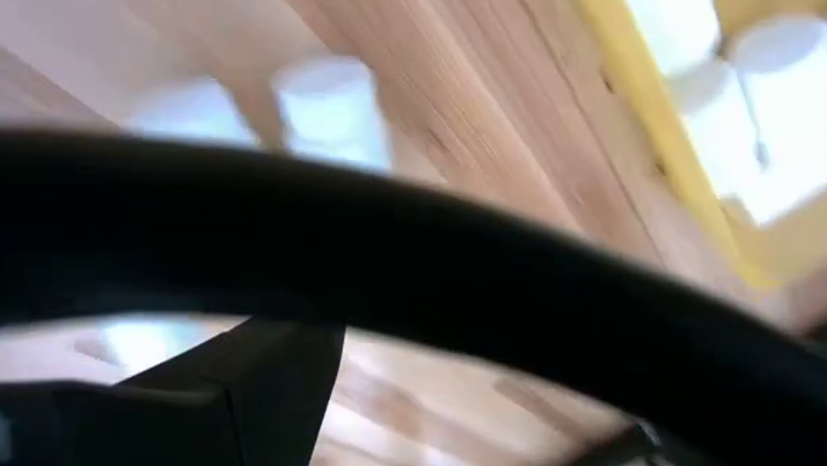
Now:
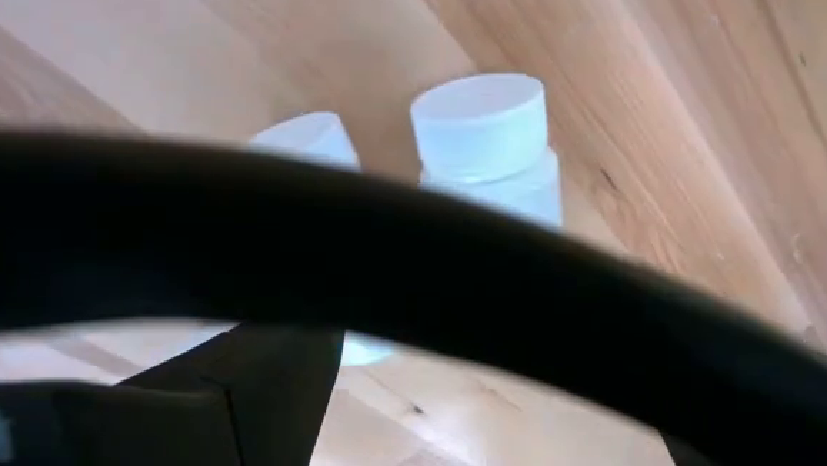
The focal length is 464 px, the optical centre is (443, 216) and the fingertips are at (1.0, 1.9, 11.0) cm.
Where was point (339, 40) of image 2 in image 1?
[220, 25]
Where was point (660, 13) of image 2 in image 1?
[461, 20]
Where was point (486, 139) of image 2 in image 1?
[339, 110]
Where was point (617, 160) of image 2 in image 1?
[440, 123]
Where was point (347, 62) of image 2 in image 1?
[227, 41]
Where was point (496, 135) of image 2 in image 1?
[345, 107]
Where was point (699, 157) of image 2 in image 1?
[498, 122]
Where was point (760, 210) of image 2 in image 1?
[546, 161]
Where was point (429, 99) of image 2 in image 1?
[291, 72]
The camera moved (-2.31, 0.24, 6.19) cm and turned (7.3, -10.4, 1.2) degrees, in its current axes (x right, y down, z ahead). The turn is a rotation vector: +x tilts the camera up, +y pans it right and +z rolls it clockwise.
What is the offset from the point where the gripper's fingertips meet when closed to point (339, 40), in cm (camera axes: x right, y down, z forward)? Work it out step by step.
Same point in image 1: (220, 25)
Lens distortion: small
Without the rotation = (220, 25) rotated by (-7.3, 10.4, -1.2) degrees = (320, 104)
Parallax in y = 104 - 40 = 64 px
Pixels from centre = 104 - 216 = -112 px
Depth = (focal length · move down - pixels from centre · move ahead) / parallax = (464 · 0.24 - (-112) · 6.19) / 64 = (111.36 - (-693.28)) / 64 = 804.64 / 64 = 12.6 cm
Right of the camera = (x - centre x) · depth / focal length = (339 - 443) · 12.6 / 464 = -2.8 cm
Down from the camera = (y - centre y) · depth / focal length = (40 - 216) · 12.6 / 464 = -4.8 cm
From the fingertips = (right, down, depth) - fingertips = (-2.8, -4.8, 12.6) - (1.0, 1.9, 11.0) = (-3.8, -6.7, 1.6) cm
Would the fingertips close on that exact spot? no
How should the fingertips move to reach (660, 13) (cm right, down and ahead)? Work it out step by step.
Same point in image 1: (461, 20)
Lens distortion: small
Without the rotation = (461, 20) rotated by (-7.3, 10.4, -1.2) degrees = (541, 82)
Parallax in x = 541 - 660 = -119 px
Pixels from centre = 541 - 443 = 98 px
Depth = (focal length · move right - pixels from centre · move ahead) / parallax = (464 · (-2.31) - 98 · 6.19) / (-119) = (-1071.84 - 606.62) / (-119) = -1678.46 / (-119) = 14.1 cm
Right of the camera = (x - centre x) · depth / focal length = (660 - 443) · 14.1 / 464 = 6.6 cm
Down from the camera = (y - centre y) · depth / focal length = (13 - 216) · 14.1 / 464 = -6.2 cm
From the fingertips = (right, down, depth) - fingertips = (6.6, -6.2, 14.1) - (1.0, 1.9, 11.0) = (5.6, -8.1, 3.1) cm
Would the fingertips close on that exact spot? no
